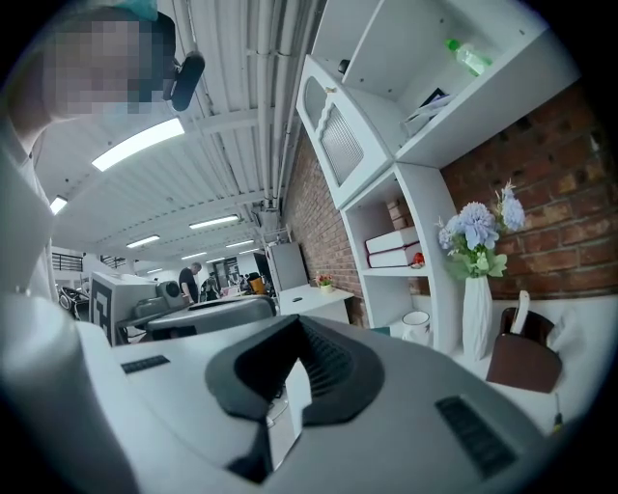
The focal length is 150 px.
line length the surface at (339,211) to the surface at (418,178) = 34.8 inches
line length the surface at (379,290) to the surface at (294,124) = 71.3 inches
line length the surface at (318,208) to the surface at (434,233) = 53.1 inches
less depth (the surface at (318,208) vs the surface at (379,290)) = the surface at (379,290)
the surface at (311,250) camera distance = 84.8 inches
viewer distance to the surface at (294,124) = 54.4 inches
